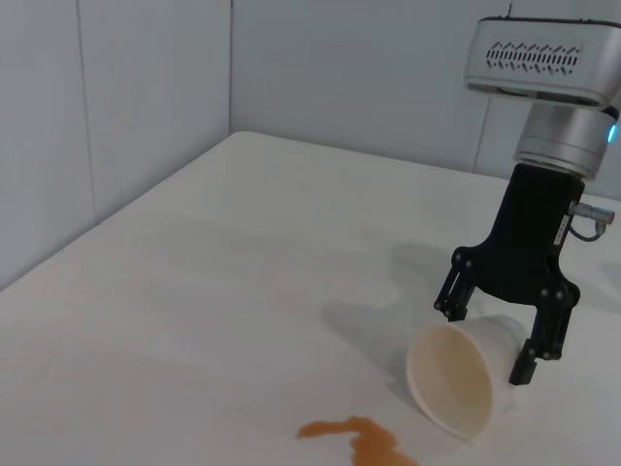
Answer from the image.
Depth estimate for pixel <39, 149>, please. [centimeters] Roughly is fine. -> 52 cm
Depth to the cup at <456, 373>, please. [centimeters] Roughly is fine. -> 43 cm
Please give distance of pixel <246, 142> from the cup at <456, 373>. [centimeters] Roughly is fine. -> 58 cm
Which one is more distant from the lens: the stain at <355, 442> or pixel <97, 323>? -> pixel <97, 323>
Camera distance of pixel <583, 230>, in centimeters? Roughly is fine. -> 75 cm
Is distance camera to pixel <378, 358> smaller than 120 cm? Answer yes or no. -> yes
